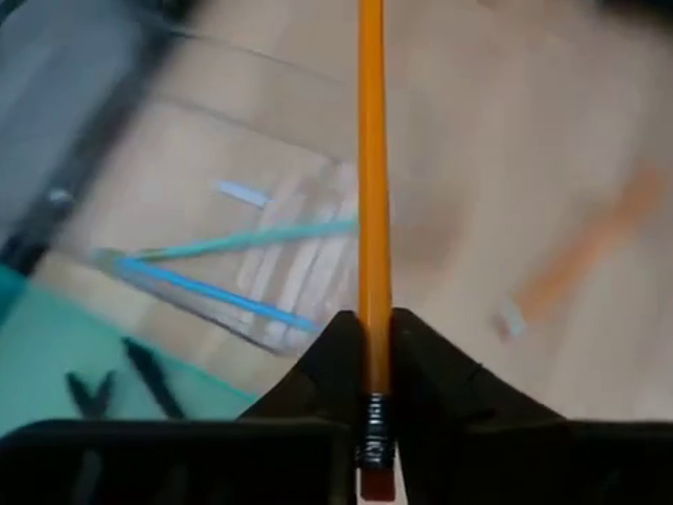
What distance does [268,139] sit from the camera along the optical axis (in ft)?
1.20

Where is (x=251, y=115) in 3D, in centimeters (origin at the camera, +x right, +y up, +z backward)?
(-7.0, 11.2, -37.3)

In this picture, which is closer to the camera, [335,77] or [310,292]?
[310,292]

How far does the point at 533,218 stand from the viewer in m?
0.34

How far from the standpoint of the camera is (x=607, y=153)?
1.158ft

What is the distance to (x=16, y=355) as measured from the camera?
0.32 m

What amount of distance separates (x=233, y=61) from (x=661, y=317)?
15.10 inches

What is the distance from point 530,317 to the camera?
1.048 ft

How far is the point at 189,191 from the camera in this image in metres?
0.35

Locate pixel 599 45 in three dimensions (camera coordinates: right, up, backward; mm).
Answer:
(217, 171, -380)

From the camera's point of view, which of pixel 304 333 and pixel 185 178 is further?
pixel 185 178

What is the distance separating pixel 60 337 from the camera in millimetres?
325

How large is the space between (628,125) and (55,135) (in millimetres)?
457

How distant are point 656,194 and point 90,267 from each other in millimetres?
430

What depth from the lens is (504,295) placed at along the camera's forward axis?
0.32 m

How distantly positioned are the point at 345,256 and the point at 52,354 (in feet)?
0.74
